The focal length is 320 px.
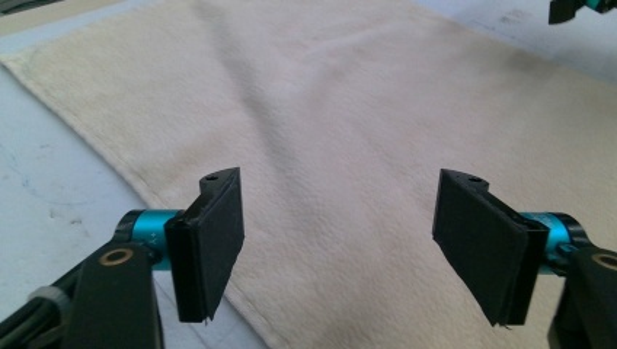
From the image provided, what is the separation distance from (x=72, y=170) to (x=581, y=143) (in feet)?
1.17

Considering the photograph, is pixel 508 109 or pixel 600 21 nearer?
pixel 508 109

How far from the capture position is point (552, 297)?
164 mm

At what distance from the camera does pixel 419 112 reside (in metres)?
0.25

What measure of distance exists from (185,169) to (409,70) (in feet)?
0.68

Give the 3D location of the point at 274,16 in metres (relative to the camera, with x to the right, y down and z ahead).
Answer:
(-0.035, -0.161, 0.320)

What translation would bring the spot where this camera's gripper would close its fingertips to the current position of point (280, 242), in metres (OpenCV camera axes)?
(-0.025, 0.029, 0.057)

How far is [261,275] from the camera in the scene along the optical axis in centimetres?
15.9

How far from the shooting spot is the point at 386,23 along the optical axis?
1.085 ft

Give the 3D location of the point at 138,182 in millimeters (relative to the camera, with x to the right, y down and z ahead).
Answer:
(-100, 5, 185)

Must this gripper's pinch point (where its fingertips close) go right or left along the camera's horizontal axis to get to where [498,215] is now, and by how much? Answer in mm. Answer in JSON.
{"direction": "right", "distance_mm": 36}

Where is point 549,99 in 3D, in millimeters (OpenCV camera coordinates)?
(210, -65, 273)

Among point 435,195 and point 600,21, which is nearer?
point 435,195

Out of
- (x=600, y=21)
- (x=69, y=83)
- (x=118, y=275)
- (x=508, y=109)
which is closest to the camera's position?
(x=118, y=275)

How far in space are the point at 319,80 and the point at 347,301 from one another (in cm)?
17.6

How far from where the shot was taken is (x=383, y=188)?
0.652 feet

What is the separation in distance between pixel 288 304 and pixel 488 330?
0.319ft

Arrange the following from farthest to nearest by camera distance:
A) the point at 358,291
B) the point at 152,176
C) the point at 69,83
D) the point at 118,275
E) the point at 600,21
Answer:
the point at 600,21 > the point at 69,83 > the point at 152,176 > the point at 358,291 > the point at 118,275

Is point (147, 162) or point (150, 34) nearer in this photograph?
point (147, 162)

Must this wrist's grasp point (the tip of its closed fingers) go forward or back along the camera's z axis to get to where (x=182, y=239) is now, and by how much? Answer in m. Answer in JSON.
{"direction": "back", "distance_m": 0.044}

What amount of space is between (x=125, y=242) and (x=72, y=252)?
112 mm

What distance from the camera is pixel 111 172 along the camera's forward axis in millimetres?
188

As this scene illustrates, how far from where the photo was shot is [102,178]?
0.18m

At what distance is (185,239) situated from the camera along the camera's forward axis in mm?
69

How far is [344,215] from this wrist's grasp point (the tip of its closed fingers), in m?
0.07

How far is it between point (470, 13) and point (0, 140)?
1.471 ft

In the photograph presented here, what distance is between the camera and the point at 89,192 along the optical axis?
17.8 cm
